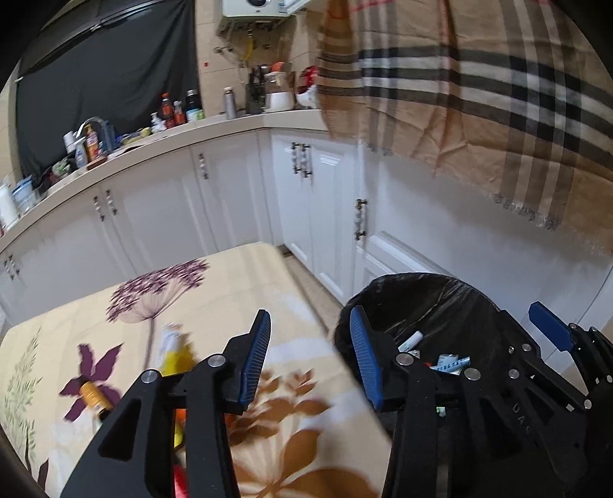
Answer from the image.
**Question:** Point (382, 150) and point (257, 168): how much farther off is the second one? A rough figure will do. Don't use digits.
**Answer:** Sixty-one centimetres.

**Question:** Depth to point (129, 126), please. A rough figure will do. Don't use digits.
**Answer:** Ninety-six centimetres.

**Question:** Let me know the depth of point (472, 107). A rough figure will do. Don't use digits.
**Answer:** Twenty-one centimetres.

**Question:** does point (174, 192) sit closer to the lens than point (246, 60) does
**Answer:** Yes.

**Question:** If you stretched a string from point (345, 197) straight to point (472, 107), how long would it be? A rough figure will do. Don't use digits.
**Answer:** Forty-five centimetres.

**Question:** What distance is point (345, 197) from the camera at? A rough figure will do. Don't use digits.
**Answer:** Sixty-five centimetres.

